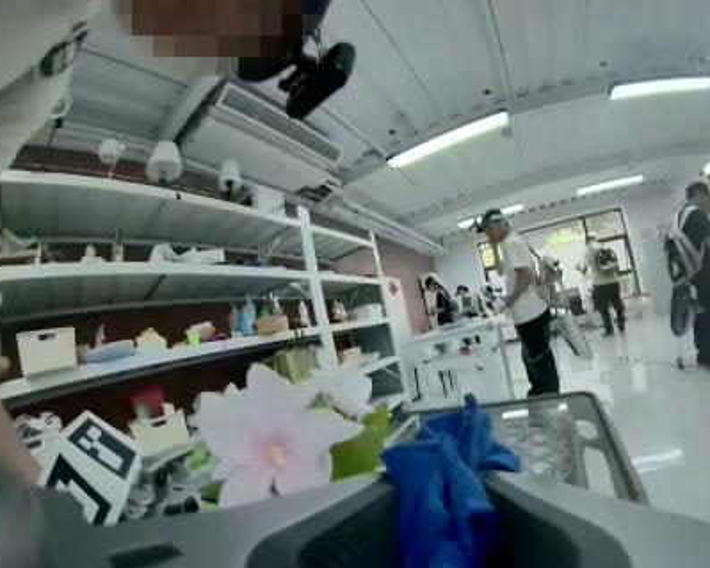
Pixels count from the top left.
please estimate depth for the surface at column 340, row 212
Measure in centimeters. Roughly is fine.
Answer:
roughly 363 cm
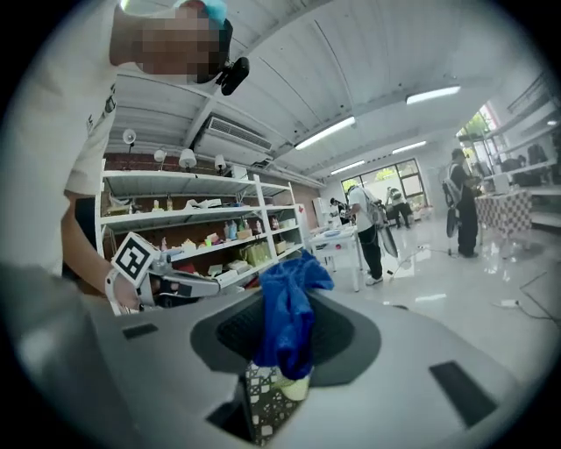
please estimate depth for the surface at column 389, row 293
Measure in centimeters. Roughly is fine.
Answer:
roughly 125 cm
